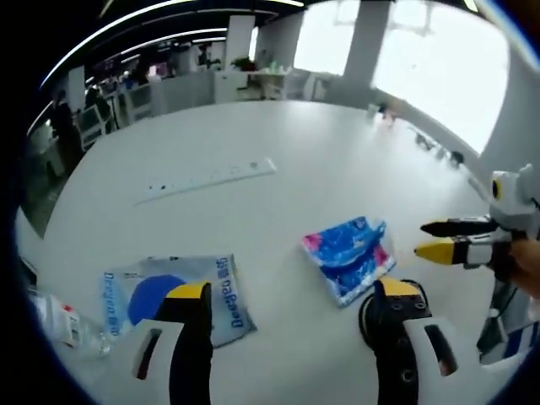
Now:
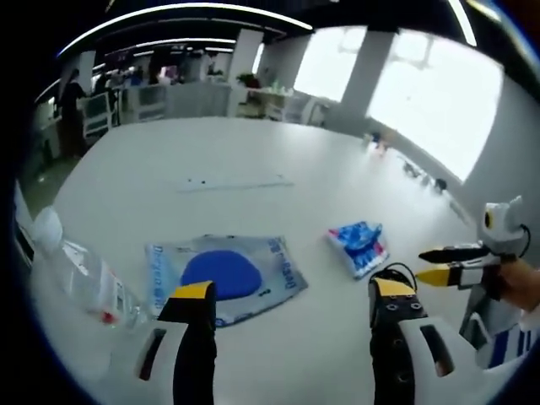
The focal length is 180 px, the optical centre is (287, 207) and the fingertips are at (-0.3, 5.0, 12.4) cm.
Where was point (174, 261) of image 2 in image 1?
[123, 288]
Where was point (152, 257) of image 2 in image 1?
[103, 286]
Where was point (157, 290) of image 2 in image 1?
[111, 319]
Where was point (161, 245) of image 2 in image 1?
[112, 271]
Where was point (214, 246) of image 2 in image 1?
[158, 270]
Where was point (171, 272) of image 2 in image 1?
[122, 299]
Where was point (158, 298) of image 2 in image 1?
[113, 325]
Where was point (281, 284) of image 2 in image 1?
[226, 322]
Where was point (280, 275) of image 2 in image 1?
[226, 310]
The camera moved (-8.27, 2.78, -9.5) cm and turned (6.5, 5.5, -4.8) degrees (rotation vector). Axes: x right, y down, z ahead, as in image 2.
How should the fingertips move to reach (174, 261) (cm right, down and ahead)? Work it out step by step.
In image 1: (123, 288)
Lens distortion: too large to triangulate
Estimated depth ≈ 20.5 cm
Right of the camera ≈ -15.8 cm
Down from the camera ≈ 7.4 cm
Offset = (right, down, depth) - fingertips = (-15.8, 7.4, 20.5) - (-0.3, 5.0, 12.4) = (-15.5, 2.4, 8.1) cm
Is that point where the fingertips would close? no
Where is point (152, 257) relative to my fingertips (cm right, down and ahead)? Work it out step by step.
In image 1: (103, 286)
Lens distortion: too large to triangulate
Estimated depth ≈ 18.1 cm
Right of the camera ≈ -18.0 cm
Down from the camera ≈ 6.6 cm
Offset = (right, down, depth) - fingertips = (-18.0, 6.6, 18.1) - (-0.3, 5.0, 12.4) = (-17.7, 1.6, 5.7) cm
Is that point where the fingertips would close? no
